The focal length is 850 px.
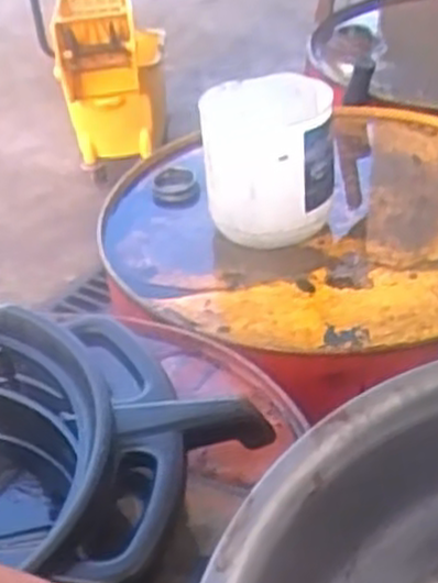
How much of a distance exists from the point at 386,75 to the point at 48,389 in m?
0.806

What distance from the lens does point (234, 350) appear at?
2.863ft

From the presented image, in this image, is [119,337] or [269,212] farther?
[269,212]

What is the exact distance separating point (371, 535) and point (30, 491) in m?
0.329

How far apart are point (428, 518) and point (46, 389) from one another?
350mm

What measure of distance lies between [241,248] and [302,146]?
137mm

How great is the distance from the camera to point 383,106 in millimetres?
1312

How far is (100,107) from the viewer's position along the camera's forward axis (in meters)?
2.763

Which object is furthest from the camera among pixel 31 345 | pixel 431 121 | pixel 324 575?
pixel 431 121

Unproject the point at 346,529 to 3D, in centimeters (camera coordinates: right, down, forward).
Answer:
(8.8, 16.5, 57.5)

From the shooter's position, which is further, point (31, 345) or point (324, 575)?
point (31, 345)

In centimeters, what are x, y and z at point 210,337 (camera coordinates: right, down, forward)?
(-0.9, 4.9, 89.6)

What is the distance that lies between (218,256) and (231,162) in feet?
0.363

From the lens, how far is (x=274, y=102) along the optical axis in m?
1.032

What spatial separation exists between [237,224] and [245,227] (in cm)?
1.1

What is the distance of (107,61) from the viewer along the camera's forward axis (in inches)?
100.10

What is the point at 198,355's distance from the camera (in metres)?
0.869

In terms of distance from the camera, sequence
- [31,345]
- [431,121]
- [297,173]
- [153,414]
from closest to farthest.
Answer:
1. [153,414]
2. [31,345]
3. [297,173]
4. [431,121]

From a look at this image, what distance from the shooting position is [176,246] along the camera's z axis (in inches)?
41.12

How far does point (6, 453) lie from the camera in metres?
0.772

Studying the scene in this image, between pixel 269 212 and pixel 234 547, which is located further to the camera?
pixel 269 212

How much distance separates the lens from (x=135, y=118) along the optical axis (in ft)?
9.042

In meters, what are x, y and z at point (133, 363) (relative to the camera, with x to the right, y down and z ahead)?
(-0.075, 0.064, 0.742)
